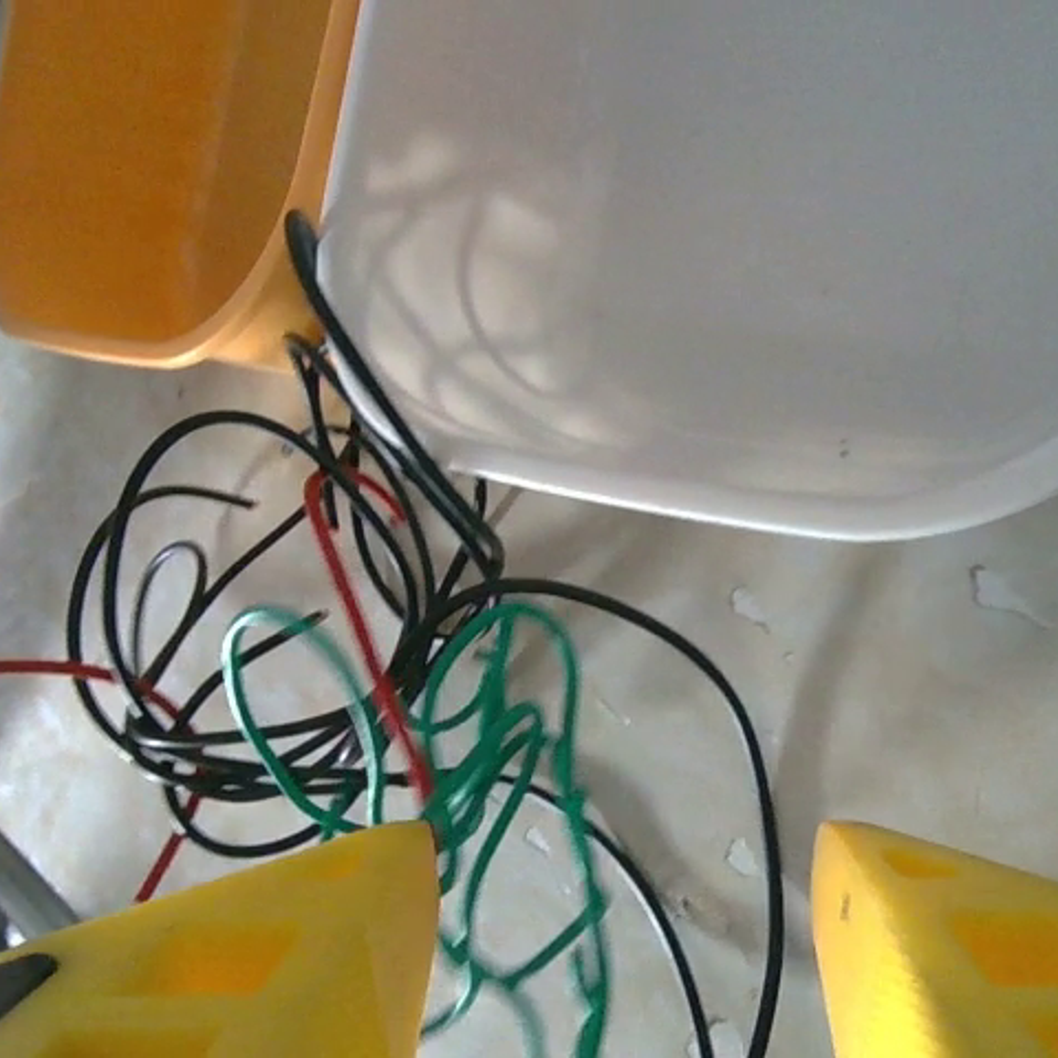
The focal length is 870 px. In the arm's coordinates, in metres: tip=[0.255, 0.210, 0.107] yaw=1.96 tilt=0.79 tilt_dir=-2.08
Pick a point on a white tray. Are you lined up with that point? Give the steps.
White tray: pixel (856, 270)
Spot straight below the gripper: (877, 769)
Gap right in the image: about 0.001 m
Gap up in the image: about 0.103 m
Image right, in the arm's axes = (cos(yaw), sin(yaw)) = (cos(1.96), sin(1.96)) = (-0.379, 0.925)
Image up, in the arm's axes = (-sin(yaw), cos(yaw)) = (-0.925, -0.379)
Move = gap right * image right + gap up * image up = 0.001 * (-0.379, 0.925) + 0.103 * (-0.925, -0.379) = (-0.096, -0.038) m
Goal = tip + move = (0.255, 0.210) + (-0.096, -0.038) = (0.159, 0.172) m
Length of the move = sqrt((-0.096)^2 + (-0.038)^2) = 0.103 m
Lined up (within 0.02 m)? 0.103 >= 0.02, so no
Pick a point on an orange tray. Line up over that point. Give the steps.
Orange tray: pixel (162, 126)
Spot straight below the gripper: (877, 769)
Gap right in the image: about -0.227 m
Gap up in the image: about 0.205 m
Image right, in the arm's axes = (cos(yaw), sin(yaw)) = (cos(1.96), sin(1.96)) = (-0.379, 0.925)
Image up, in the arm's axes = (-sin(yaw), cos(yaw)) = (-0.925, -0.379)
Move = gap right * image right + gap up * image up = -0.227 * (-0.379, 0.925) + 0.205 * (-0.925, -0.379) = (-0.104, -0.288) m
Goal = tip + move = (0.255, 0.210) + (-0.104, -0.288) = (0.151, -0.078) m
Length of the move = sqrt((-0.104)^2 + (-0.288)^2) = 0.306 m
Lined up already (within 0.02 m)? 0.306 >= 0.02, so no
